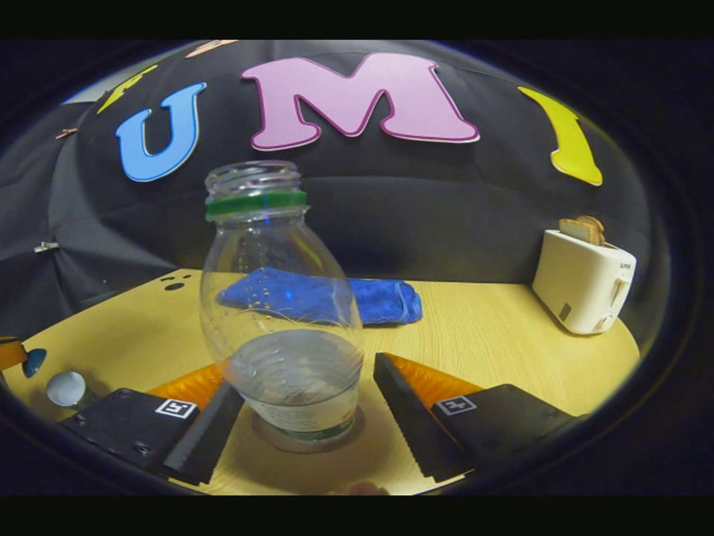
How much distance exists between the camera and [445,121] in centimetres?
27.7

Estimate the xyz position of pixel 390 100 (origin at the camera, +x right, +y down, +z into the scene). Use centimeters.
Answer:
(6.5, -27.8, 26.8)

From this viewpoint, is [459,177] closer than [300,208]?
No

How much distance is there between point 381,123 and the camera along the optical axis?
0.293 meters

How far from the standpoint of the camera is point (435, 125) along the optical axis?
0.284m

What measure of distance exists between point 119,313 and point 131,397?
51.8 centimetres

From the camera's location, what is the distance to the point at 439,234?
400mm

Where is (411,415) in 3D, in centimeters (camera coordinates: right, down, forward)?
(3.0, 7.8, 9.2)

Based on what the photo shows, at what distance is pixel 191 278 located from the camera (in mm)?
544

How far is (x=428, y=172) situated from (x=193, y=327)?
0.473 metres

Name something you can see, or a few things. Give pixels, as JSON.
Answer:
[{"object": "teacup", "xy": [68, 389]}, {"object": "round coaster", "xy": [292, 444]}, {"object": "white toaster", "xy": [581, 280]}, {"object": "lid", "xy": [33, 360]}]

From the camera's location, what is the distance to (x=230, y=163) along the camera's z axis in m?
0.348

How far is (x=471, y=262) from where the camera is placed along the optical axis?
1.393 feet

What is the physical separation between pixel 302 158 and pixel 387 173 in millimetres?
139

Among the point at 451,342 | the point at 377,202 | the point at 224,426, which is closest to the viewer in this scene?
the point at 224,426

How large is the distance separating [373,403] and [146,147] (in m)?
0.675

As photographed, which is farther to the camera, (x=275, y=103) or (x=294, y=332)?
(x=275, y=103)

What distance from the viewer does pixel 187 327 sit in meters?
0.313
